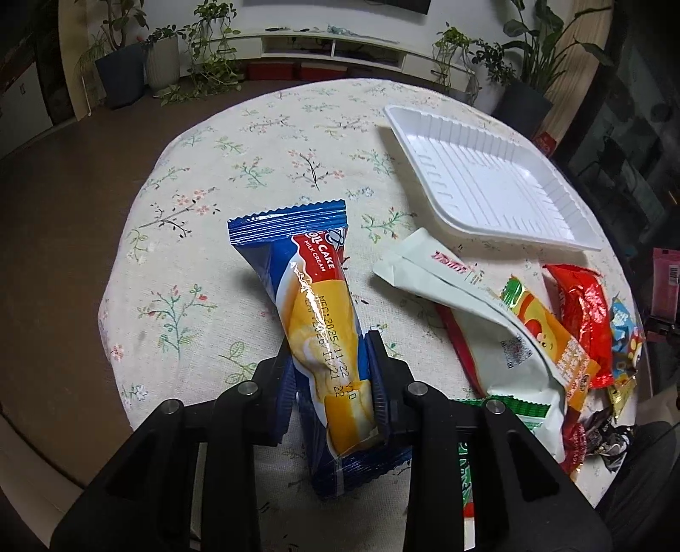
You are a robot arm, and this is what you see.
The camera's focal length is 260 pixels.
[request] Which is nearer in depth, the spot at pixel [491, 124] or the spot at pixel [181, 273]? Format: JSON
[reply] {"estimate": "spot at pixel [181, 273]"}
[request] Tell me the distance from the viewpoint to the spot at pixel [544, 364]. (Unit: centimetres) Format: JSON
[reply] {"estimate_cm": 10.4}
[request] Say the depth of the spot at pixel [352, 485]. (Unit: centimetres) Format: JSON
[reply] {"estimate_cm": 7.9}
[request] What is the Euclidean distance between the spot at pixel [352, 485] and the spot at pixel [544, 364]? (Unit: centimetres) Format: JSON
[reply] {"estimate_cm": 11.7}
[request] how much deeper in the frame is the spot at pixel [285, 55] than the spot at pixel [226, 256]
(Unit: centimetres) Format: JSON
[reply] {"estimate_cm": 125.7}
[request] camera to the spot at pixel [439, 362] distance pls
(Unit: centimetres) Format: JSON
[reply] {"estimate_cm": 13.9}
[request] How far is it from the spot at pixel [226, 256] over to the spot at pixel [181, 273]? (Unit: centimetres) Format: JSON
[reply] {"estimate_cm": 3.2}
